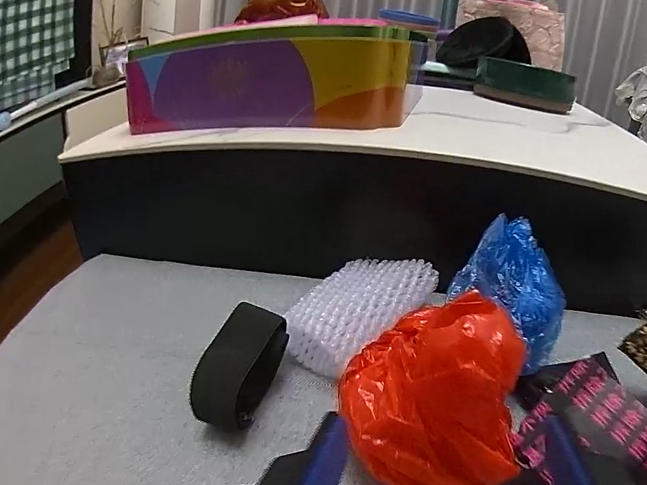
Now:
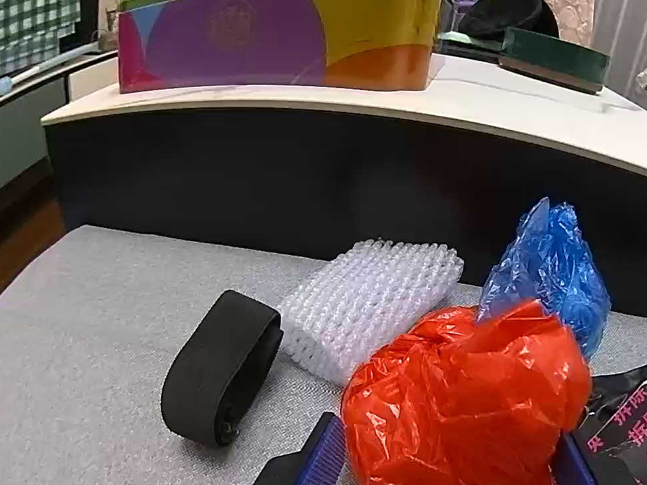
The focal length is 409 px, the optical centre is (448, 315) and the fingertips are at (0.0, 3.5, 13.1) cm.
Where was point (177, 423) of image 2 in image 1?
[203, 411]
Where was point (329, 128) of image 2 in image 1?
[319, 165]
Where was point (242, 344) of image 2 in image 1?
[255, 345]
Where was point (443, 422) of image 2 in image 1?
[413, 384]
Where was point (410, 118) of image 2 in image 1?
[388, 153]
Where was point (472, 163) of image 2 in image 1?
[443, 189]
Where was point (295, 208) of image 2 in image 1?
[294, 234]
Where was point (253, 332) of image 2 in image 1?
[264, 334]
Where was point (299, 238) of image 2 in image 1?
[297, 259]
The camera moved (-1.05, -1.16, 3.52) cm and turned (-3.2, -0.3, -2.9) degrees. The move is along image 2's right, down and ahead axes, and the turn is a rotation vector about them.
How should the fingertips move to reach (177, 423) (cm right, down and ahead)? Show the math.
In image 1: (203, 411)
Lens distortion: too large to triangulate
Estimated depth ≈ 11.9 cm
Right of the camera ≈ -9.7 cm
Down from the camera ≈ 3.8 cm
From the fingertips = (right, down, depth) − fingertips = (-9.7, 3.8, 11.9) − (0.0, 3.5, 13.1) = (-9.7, 0.3, -1.2) cm
Would the fingertips close on that exact spot? no
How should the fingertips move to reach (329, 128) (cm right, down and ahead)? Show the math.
In image 1: (319, 165)
Lens distortion: too large to triangulate
Estimated depth ≈ 18.7 cm
Right of the camera ≈ -6.0 cm
Down from the camera ≈ -9.5 cm
From the fingertips = (right, down, depth) − fingertips = (-6.0, -9.5, 18.7) − (0.0, 3.5, 13.1) = (-6.0, -13.0, 5.6) cm
Would the fingertips close on that exact spot? no
